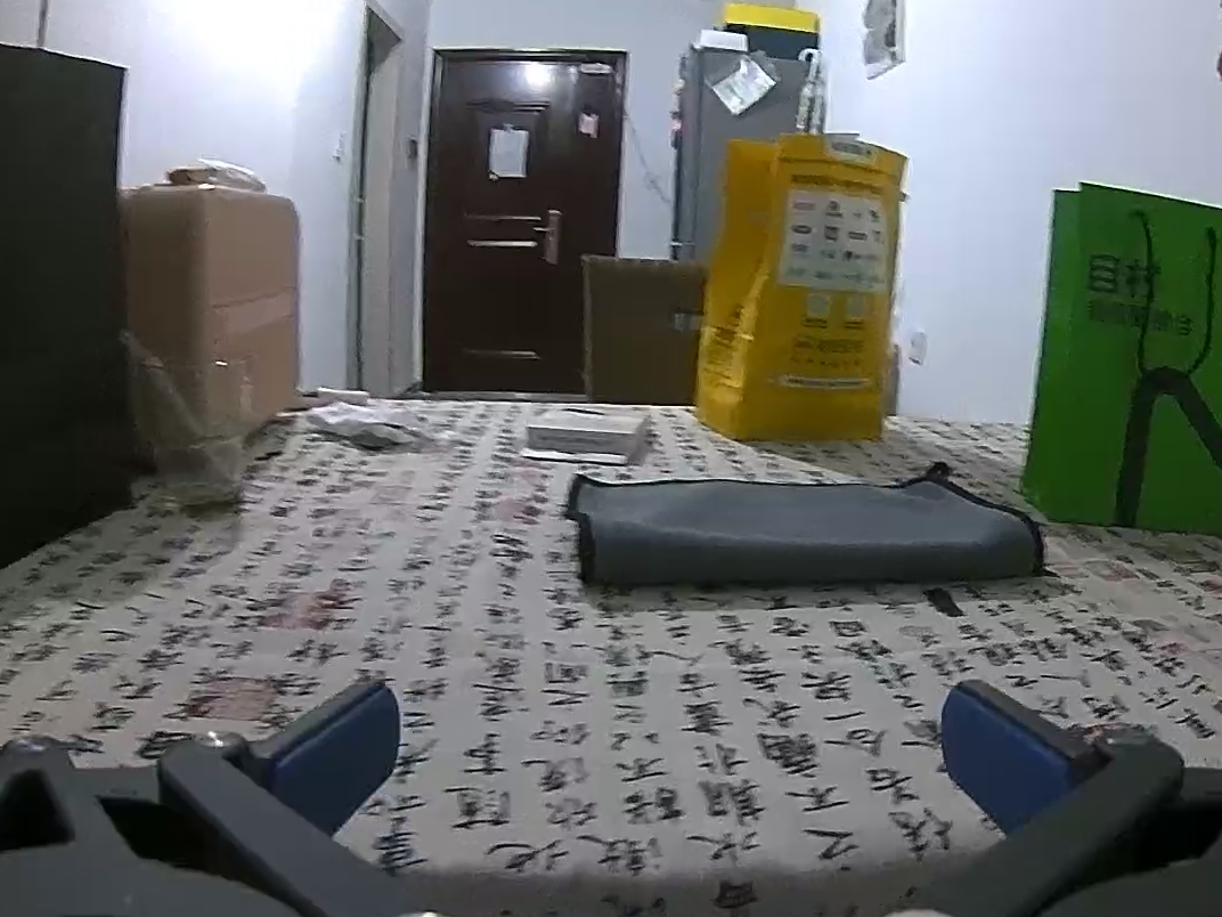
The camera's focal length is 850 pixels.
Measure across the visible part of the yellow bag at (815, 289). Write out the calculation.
Actual size ~ 19.2 cm
Endpoints: (708, 280), (892, 296)
Size in pixels = sqrt((892 - 708)**2 + (296 - 280)**2) = 185 px
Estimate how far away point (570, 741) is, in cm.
31.5
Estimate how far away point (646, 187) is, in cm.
476.1
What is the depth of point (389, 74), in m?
3.964
